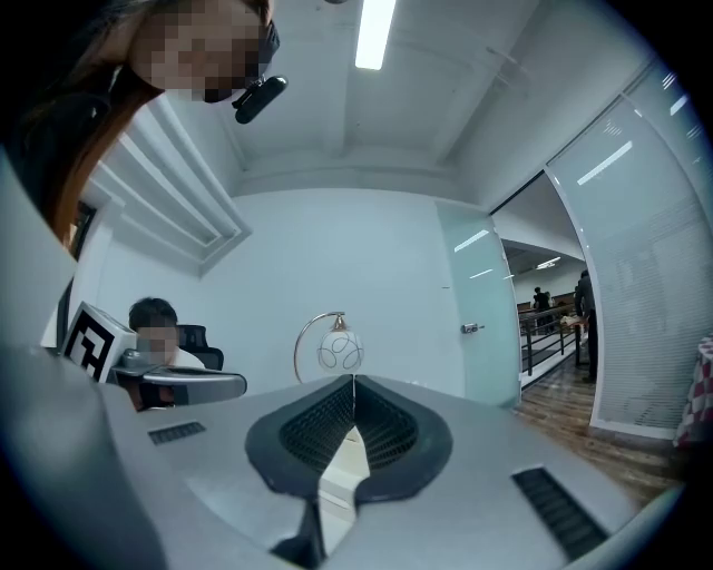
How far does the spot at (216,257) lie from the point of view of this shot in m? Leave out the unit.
1.29
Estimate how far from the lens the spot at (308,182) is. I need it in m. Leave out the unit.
1.68
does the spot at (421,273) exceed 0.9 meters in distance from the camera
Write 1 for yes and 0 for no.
1
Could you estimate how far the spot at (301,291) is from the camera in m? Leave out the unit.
1.29
